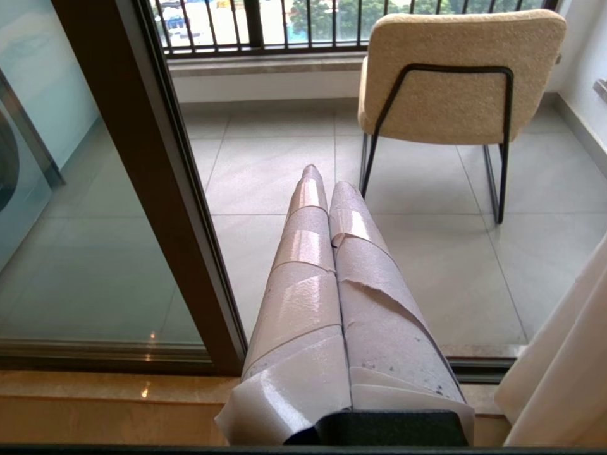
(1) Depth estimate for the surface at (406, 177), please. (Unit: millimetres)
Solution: 1891
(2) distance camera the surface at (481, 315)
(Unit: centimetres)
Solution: 138.2
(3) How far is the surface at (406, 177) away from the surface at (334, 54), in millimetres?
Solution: 819
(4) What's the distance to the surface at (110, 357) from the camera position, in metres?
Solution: 1.172
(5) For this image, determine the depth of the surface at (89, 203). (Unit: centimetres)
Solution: 74.7
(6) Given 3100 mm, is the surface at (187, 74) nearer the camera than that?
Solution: yes
